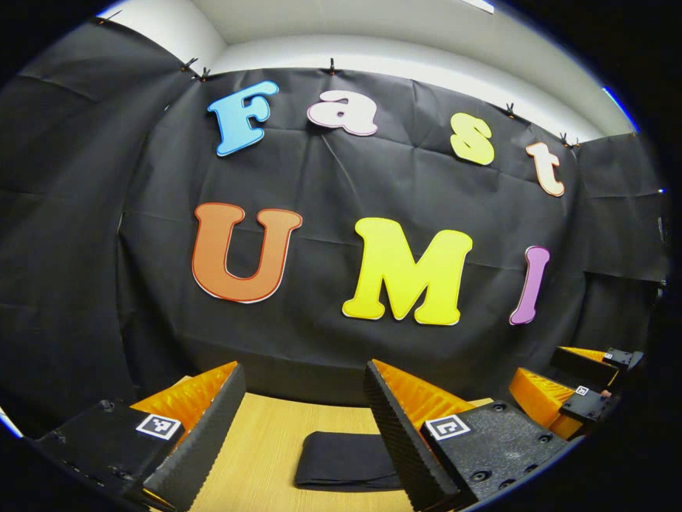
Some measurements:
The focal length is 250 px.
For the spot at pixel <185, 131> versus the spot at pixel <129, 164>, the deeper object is the spot at pixel <185, 131>.
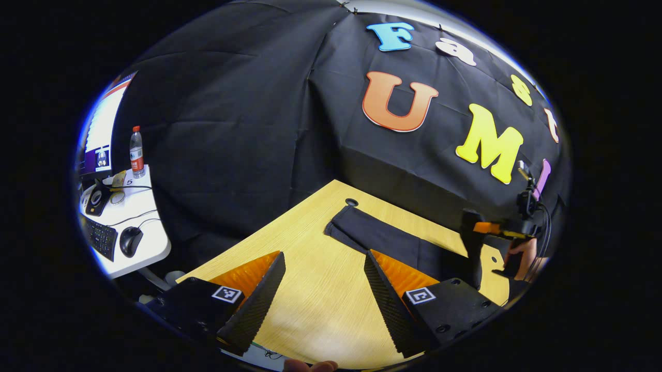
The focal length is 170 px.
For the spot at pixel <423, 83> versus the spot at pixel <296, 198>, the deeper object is the spot at pixel <296, 198>.
